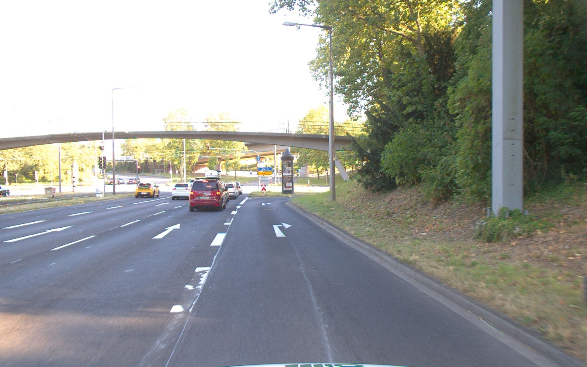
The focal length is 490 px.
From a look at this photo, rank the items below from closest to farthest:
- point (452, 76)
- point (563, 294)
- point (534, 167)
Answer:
point (563, 294), point (534, 167), point (452, 76)

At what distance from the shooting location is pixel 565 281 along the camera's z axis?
6.24 meters

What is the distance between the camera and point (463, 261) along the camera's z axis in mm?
7942

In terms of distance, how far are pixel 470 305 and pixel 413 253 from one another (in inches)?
124

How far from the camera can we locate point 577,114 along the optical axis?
10.3 metres

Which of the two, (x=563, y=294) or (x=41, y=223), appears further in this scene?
(x=41, y=223)

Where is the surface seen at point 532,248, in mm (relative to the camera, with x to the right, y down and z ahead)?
(4059, 1124, 8565)

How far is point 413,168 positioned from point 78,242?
13.1 meters

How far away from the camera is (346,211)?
69.4 feet

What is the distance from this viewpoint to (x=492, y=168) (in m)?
12.0

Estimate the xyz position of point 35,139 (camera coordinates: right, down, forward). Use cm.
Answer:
(-2978, -444, 5606)

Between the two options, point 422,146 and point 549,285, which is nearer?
point 549,285

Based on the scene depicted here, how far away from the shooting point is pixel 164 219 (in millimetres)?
20576

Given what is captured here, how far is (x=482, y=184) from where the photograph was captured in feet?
40.4

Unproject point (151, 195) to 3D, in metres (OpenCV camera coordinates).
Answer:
(-13.83, 1.31, 46.51)

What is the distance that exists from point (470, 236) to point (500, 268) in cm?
354

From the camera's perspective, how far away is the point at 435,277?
7318 millimetres

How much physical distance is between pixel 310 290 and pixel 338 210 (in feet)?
46.7

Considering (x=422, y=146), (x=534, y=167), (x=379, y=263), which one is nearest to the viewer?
(x=379, y=263)

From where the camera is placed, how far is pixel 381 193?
2427cm

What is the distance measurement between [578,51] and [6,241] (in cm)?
1585

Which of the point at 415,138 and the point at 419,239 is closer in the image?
the point at 419,239

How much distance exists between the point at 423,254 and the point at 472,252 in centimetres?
87
